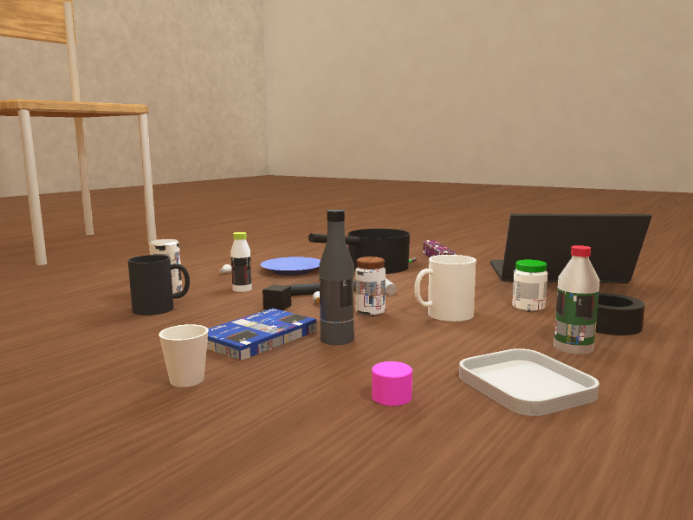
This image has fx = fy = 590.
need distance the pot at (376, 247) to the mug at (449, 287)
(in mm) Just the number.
420
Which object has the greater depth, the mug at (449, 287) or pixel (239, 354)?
mug at (449, 287)
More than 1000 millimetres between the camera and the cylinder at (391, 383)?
No
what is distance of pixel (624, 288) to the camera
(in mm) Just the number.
1377
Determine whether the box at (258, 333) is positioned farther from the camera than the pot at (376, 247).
No
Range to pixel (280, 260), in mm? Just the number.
1636
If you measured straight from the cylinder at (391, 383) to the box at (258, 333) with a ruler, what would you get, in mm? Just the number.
314
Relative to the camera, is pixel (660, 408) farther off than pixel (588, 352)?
No
